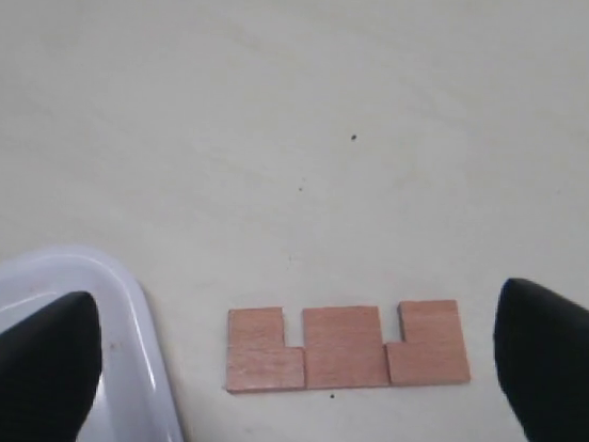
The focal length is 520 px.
Seen from the camera, point (x=506, y=92) lies at a depth of 0.22 metres.
The distance between the lens and point (x=363, y=419) is 0.17 metres.
The distance from the camera to point (x=531, y=148) is 0.21 metres.
Seen from the camera, point (x=571, y=267) lies at a depth of 0.19 metres.
Point (x=474, y=249) sits 0.19 metres from the camera.
In camera coordinates, point (x=258, y=239) has a depth of 0.19 metres.
The depth at point (x=387, y=365) is 0.17 metres.
Point (x=506, y=92) and point (x=531, y=148) sit about 0.03 metres from each other.
